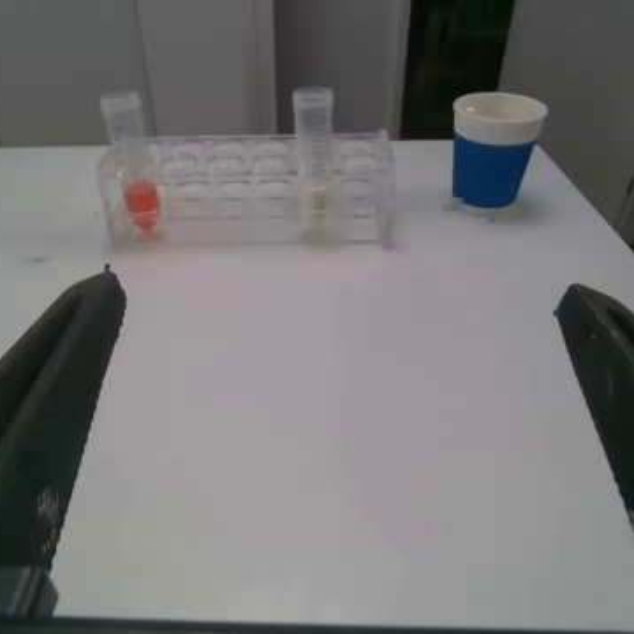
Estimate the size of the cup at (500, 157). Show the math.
Physical span ≈ 10.5 cm
Endpoints: (500, 92), (500, 206)
Span in pixels = 206 − 92 = 114 px
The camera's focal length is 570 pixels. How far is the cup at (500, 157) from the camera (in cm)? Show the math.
Depth = focal length × physical span / span in pixels = 570 × 10.5 / 114 = 52.5 cm
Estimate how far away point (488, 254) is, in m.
0.469
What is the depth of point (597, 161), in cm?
153.8
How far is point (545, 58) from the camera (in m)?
1.416
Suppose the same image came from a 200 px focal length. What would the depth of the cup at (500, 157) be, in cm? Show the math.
Depth = focal length × physical span / span in pixels = 200 × 10.5 / 114 = 18.4 cm
